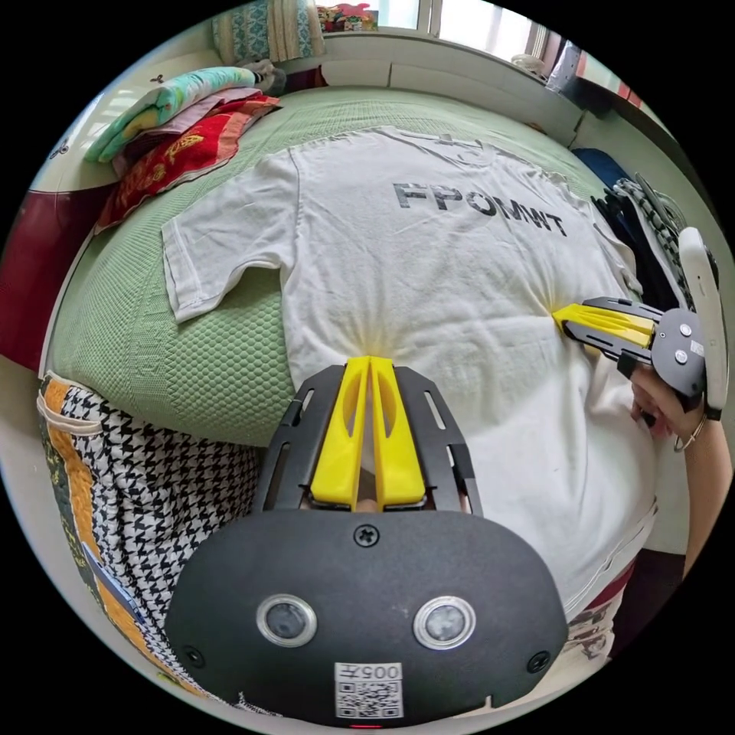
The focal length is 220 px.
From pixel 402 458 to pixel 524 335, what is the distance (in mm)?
185

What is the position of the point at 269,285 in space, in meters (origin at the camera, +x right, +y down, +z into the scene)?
(-0.093, -0.080, 0.175)

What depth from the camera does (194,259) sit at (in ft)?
0.591

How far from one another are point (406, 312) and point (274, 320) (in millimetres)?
111

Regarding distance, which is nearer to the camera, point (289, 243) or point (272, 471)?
point (272, 471)

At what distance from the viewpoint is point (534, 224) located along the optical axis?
0.671 feet

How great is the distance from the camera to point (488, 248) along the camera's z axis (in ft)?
0.621

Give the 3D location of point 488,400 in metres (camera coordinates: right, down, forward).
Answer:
(0.102, 0.023, 0.170)

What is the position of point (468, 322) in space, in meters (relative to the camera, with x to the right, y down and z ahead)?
(0.086, -0.045, 0.175)

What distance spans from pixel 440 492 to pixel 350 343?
12.4cm

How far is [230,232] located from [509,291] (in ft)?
1.036

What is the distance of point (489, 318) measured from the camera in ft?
0.581

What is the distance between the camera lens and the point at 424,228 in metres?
0.188

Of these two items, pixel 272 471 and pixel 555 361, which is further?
pixel 555 361

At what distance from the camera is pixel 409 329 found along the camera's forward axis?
6.70 inches

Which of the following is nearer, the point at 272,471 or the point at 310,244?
the point at 272,471

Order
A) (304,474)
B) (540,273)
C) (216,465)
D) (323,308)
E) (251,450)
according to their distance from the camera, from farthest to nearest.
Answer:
(251,450), (216,465), (540,273), (323,308), (304,474)

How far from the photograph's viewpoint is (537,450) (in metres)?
0.163

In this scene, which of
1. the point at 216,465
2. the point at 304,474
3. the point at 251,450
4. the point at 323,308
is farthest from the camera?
the point at 251,450

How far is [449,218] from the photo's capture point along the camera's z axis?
0.193 m

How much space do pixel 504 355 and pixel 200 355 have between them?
27.9cm

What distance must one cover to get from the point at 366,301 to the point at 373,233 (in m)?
0.078

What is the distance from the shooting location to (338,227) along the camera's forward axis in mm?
182
